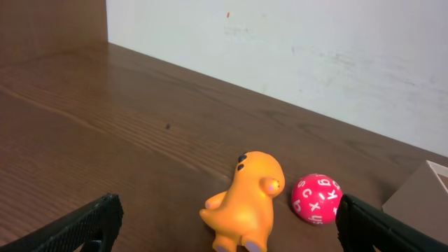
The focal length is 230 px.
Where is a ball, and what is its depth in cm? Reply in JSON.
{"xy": [316, 197], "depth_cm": 28.1}
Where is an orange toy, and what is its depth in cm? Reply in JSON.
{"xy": [239, 213], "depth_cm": 22.2}
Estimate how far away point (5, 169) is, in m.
0.27
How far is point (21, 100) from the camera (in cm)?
38.1
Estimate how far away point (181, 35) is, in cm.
60.7
